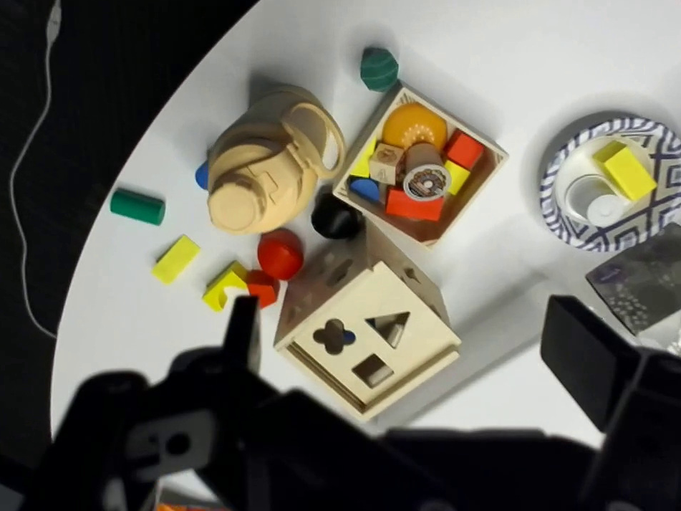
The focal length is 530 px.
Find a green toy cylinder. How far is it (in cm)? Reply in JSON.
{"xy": [138, 208], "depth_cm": 63.9}
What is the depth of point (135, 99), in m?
1.381
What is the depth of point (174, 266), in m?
0.687
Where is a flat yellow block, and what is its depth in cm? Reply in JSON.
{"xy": [175, 258], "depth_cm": 68.3}
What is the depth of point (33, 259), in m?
1.614
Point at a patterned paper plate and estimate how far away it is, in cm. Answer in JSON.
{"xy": [571, 166], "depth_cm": 59.5}
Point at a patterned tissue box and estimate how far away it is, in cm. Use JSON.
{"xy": [663, 278], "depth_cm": 57.1}
